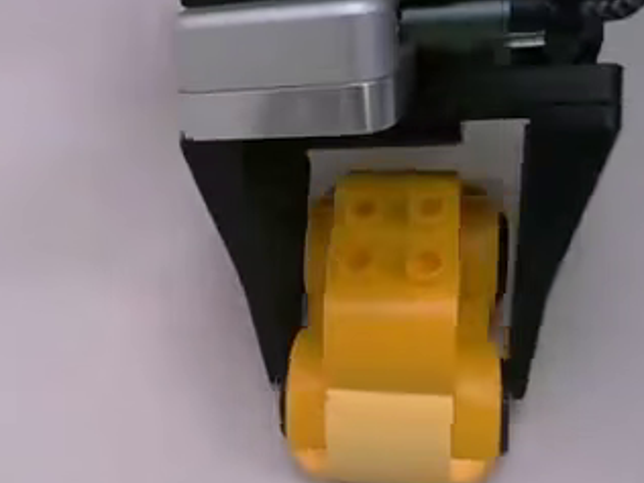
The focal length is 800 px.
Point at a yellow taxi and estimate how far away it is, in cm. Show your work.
Pixel: (396, 314)
Opposite edges: (300, 331), (500, 331)
Apparent span = 500 - 300 = 200 px
True span ≈ 5.3 cm
Distance from the camera = focal length × true span / apparent span = 800 × 5.3 / 200 = 21.2 cm
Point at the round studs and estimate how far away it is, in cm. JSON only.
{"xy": [431, 263], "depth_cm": 19.4}
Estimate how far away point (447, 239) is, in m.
0.20
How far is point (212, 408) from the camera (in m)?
0.25
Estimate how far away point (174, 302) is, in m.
0.27
